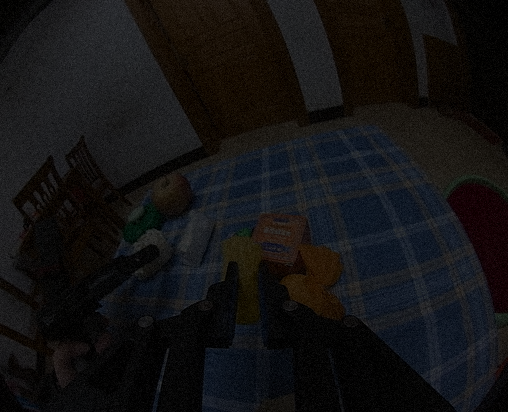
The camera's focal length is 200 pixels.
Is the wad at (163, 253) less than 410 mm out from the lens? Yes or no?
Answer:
yes
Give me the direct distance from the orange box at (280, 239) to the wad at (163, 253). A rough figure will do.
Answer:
162 mm
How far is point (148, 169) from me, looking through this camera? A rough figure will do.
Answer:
1870 mm
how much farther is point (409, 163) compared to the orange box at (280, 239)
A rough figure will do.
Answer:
52 mm
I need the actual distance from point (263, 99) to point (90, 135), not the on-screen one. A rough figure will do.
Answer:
1873 mm
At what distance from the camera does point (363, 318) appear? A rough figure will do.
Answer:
128 mm
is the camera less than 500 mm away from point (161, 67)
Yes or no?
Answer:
no
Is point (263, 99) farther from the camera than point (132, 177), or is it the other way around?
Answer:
point (132, 177)
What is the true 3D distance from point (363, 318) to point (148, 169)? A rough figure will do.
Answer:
2195 mm
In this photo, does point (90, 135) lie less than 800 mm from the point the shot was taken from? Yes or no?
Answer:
no
